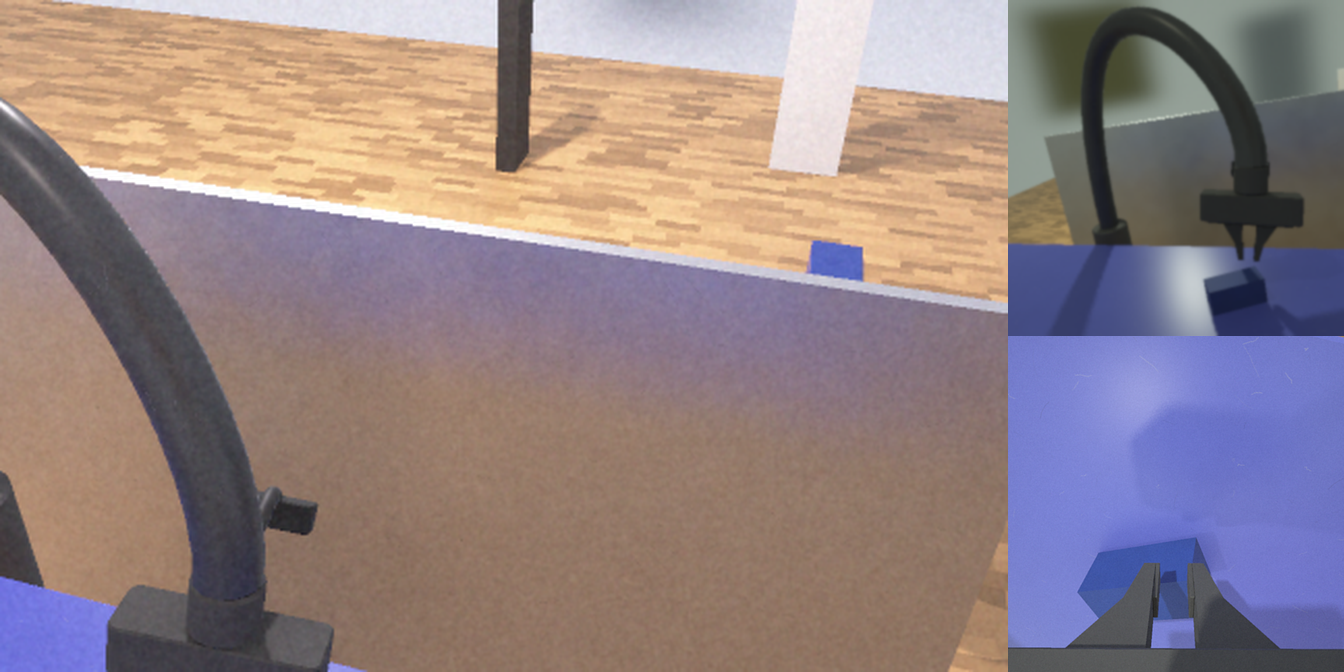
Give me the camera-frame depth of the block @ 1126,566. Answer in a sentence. In this image, the depth of the block @ 1126,566 is roughly 7.5in.
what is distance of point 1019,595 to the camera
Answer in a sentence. Point 1019,595 lies at roughly 10.8in from the camera.
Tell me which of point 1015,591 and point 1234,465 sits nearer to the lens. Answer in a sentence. Between point 1234,465 and point 1015,591, the nearer to the camera turns out to be point 1234,465.
